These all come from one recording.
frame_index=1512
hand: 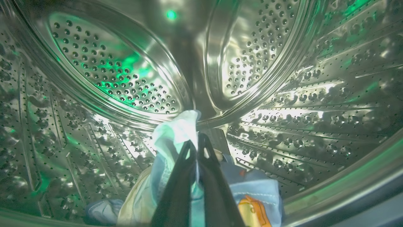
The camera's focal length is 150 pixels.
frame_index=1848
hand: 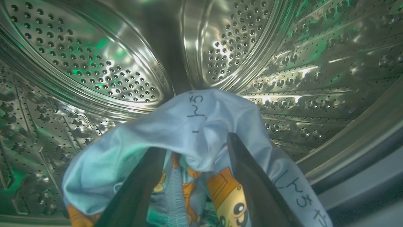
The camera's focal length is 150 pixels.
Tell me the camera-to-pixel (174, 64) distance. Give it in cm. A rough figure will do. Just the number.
32
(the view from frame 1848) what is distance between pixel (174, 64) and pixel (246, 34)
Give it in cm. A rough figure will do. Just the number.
16
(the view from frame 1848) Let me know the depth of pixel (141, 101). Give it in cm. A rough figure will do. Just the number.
35
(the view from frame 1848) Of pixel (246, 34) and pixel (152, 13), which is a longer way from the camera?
pixel (246, 34)
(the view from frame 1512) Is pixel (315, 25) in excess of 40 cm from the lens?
No.
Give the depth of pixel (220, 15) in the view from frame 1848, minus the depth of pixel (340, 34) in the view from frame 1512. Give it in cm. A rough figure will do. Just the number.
5
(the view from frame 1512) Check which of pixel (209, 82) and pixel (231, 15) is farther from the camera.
pixel (209, 82)
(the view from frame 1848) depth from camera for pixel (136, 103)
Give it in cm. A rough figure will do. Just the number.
35
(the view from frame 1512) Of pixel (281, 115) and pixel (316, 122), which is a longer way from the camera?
pixel (281, 115)
